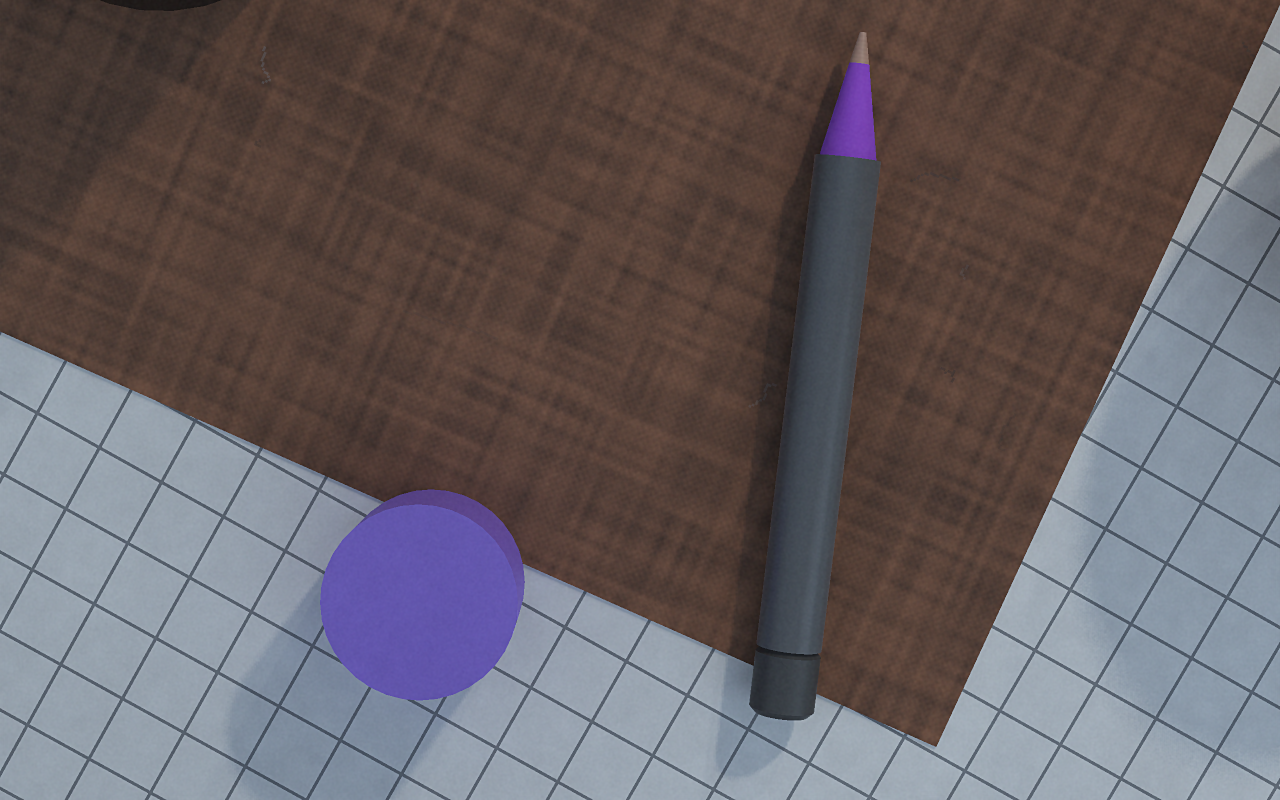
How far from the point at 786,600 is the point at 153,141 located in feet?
0.418

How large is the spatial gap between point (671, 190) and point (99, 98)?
0.310ft

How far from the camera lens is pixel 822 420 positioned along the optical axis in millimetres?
354

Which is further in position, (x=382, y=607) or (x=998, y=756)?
(x=998, y=756)

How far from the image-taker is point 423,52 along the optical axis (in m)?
0.361

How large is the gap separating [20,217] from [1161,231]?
18.7 cm

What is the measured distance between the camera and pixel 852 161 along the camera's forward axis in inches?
13.83

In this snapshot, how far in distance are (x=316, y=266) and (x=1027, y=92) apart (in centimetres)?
12.0

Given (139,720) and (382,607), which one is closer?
(382,607)

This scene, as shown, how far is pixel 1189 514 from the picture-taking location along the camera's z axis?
1.202 feet

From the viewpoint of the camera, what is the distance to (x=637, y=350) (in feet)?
1.194

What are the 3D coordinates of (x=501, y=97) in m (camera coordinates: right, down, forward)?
(-0.023, -0.049, 0.361)

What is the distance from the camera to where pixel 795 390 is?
356 mm

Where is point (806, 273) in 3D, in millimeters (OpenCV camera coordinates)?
(27, -20, 355)

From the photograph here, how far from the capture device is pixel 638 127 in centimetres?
36.2

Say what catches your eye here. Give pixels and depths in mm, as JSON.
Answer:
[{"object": "cap", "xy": [423, 595], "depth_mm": 345}]

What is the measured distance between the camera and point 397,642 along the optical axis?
0.345m
